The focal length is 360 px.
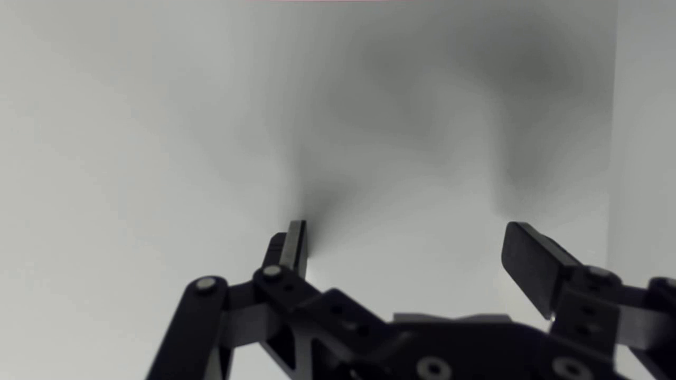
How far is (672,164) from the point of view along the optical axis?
0.320 metres

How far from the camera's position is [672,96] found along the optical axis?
305 millimetres
